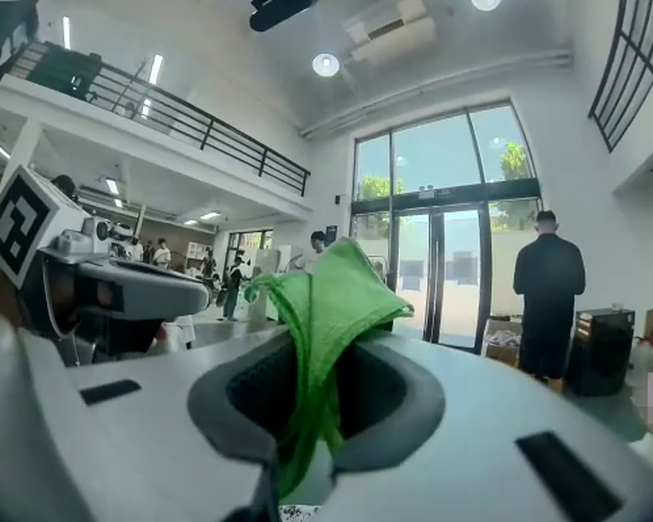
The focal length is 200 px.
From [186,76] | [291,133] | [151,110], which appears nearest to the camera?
[151,110]

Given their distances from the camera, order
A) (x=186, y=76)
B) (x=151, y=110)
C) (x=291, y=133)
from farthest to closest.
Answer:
(x=291, y=133)
(x=186, y=76)
(x=151, y=110)

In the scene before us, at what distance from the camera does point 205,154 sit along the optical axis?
243.9 centimetres

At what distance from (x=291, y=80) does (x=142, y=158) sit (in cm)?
339.5

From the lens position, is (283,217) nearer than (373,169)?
No

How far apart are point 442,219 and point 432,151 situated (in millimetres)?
1382

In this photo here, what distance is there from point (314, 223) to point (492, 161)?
3.638 meters

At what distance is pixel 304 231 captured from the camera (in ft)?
14.466

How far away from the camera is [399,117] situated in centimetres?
327.7

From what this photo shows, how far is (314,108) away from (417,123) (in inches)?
100.58

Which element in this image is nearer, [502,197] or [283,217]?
[502,197]

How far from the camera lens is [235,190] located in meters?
2.940

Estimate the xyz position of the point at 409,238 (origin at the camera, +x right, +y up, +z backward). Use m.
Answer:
(1.480, 0.379, -3.354)

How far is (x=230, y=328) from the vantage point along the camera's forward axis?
3.069 metres

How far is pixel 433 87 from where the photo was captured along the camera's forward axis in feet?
8.340

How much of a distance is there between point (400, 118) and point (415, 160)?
100.6cm

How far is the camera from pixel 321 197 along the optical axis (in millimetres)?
4214

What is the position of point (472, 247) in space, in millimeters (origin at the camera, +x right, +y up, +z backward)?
(2280, 145, -2703)

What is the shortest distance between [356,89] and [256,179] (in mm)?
2801

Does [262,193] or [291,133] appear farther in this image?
[291,133]

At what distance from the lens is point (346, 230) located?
12.794 feet

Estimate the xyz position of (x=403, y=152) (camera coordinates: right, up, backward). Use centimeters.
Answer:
(159.2, 215.5, -349.5)

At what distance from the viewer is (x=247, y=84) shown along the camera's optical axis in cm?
308.8
